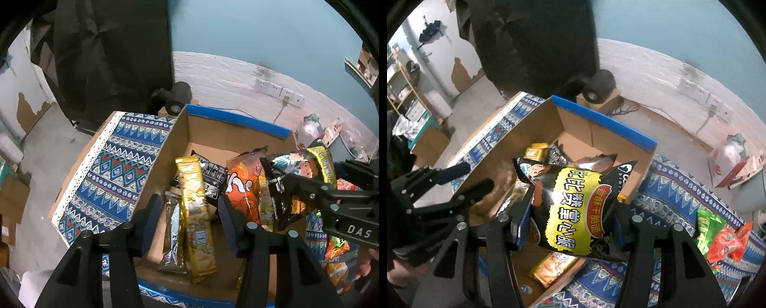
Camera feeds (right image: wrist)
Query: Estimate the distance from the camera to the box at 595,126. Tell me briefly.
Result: Its depth is about 0.261 m.
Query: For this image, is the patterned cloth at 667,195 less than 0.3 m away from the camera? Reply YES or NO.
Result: YES
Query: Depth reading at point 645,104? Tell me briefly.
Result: 0.799 m from the camera.
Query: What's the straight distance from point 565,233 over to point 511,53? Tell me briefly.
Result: I'd say 0.606 m.
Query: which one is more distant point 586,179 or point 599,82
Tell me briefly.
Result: Point 599,82, I'd say.
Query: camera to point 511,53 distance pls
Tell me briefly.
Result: Maybe 0.425 m.
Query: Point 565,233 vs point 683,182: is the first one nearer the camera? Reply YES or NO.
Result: YES
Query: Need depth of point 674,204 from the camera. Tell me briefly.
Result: Approximately 0.221 m.
